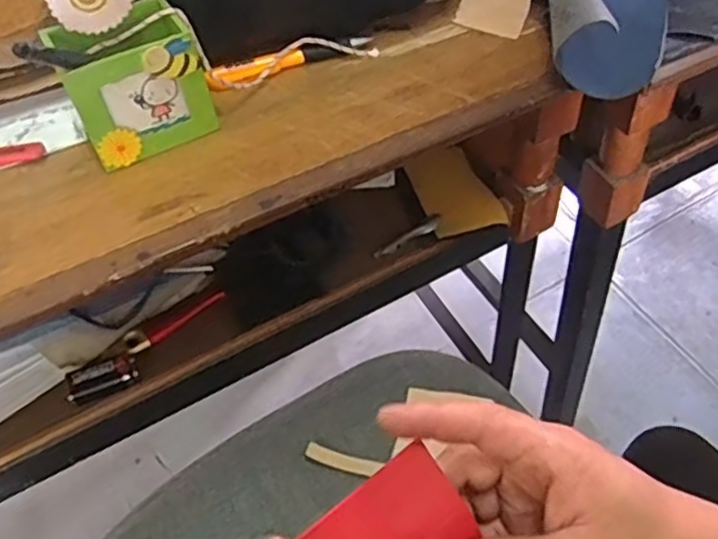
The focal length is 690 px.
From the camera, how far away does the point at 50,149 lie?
481 millimetres

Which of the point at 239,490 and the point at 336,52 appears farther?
the point at 239,490

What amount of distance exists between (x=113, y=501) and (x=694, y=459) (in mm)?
905

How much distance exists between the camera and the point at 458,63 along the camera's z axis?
51.0 cm

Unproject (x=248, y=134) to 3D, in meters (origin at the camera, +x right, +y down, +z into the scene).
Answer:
(-0.072, -0.093, 0.476)

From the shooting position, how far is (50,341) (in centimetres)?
58.4

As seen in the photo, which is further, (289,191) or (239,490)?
(239,490)

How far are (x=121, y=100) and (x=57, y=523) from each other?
0.882 meters

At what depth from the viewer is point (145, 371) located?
0.564 meters

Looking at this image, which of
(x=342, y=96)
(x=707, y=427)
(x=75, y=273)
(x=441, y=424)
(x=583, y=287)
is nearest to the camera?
(x=441, y=424)

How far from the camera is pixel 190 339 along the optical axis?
0.573 metres

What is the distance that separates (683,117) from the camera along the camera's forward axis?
705 millimetres

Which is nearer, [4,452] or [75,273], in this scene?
[75,273]

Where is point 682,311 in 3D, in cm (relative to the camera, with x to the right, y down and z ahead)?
(61.1, 7.7, 125.4)

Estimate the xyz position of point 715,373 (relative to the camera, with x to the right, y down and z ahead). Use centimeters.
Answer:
(62.2, 17.9, 116.1)

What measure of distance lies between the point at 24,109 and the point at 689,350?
1.094 meters

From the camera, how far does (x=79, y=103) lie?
1.398ft

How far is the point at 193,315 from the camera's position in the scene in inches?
23.16

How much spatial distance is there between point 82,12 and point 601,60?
1.132 ft

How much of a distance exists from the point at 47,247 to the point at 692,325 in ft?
3.735

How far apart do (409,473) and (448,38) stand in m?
0.366

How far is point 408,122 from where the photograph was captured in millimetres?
473

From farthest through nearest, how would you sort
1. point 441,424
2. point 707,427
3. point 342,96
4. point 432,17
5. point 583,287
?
point 707,427, point 583,287, point 432,17, point 342,96, point 441,424
